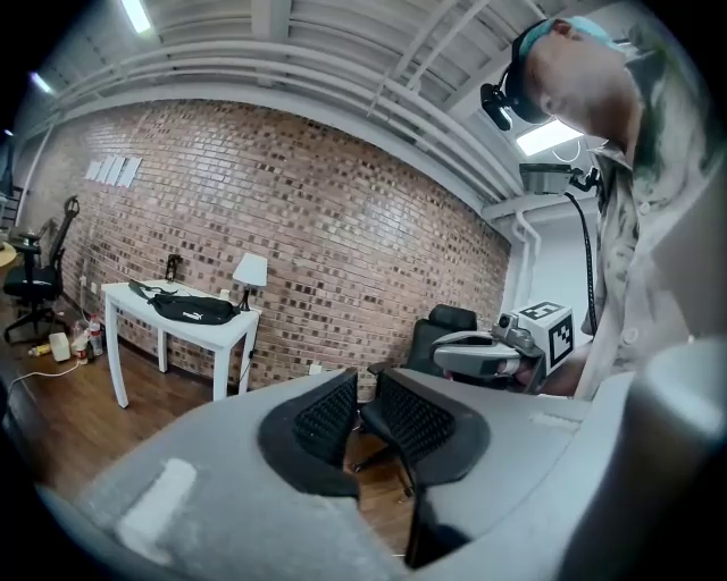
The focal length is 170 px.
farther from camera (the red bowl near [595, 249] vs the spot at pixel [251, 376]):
Not found.
depth reading for the spot at pixel [376, 325]:
1.42 meters.
the spot at pixel [286, 236] depth from viewpoint:
1.15 meters.
the lamp near [248, 274] range from camera:
0.91 meters.
